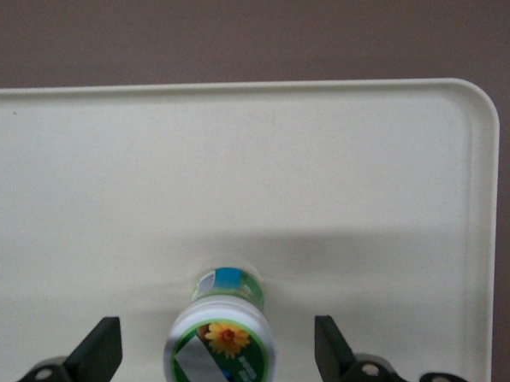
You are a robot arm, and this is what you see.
How far sideways must you move the gripper to be aligned with the green gum seen at 221,355, in m? Tell me briefly.
=> Best guess: 0.001 metres right.
